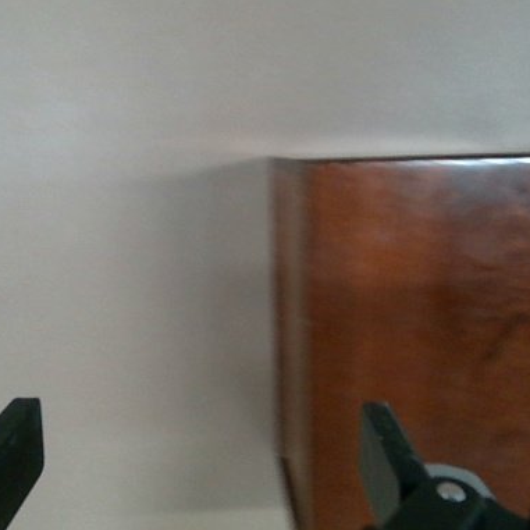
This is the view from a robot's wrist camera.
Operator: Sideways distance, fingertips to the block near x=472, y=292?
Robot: Maybe 17.9 centimeters right.
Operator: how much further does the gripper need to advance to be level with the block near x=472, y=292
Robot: 21.8 centimeters forward.
